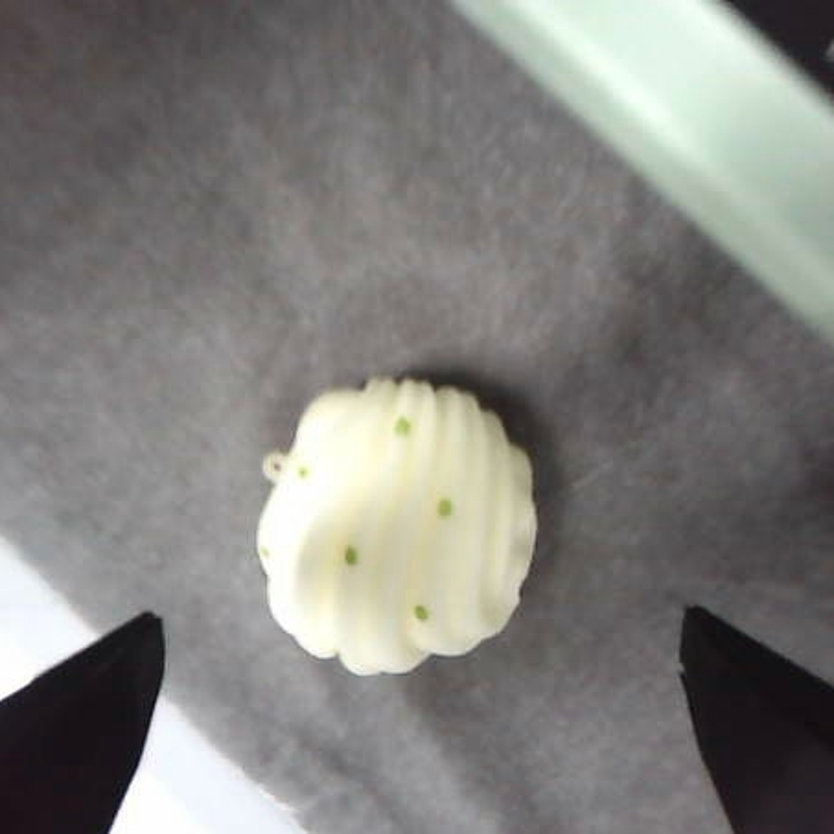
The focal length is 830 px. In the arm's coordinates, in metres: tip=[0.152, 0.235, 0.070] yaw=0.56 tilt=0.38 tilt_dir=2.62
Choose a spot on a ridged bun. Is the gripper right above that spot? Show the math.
Ridged bun: pixel (398, 523)
Where the gripper would land: (454, 598)
Offset right in the picture ≈ -0.010 m
Offset up in the picture ≈ 0.014 m
Picture right, in the arm's axes = (cos(yaw), sin(yaw)) = (cos(0.56), sin(0.56)) = (0.847, 0.531)
Picture up, in the arm's axes = (-sin(yaw), cos(yaw)) = (-0.531, 0.847)
Move = offset right × picture right + offset up × picture up = -0.010 × (0.847, 0.531) + 0.014 × (-0.531, 0.847) = (-0.016, 0.007) m
New position = tip + move = (0.152, 0.235) + (-0.016, 0.007) = (0.136, 0.242) m
Length of the move = √((-0.016)² + 0.007²) = 0.017 m
Lined up (within 0.02 m)? 0.017 < 0.02, so yes
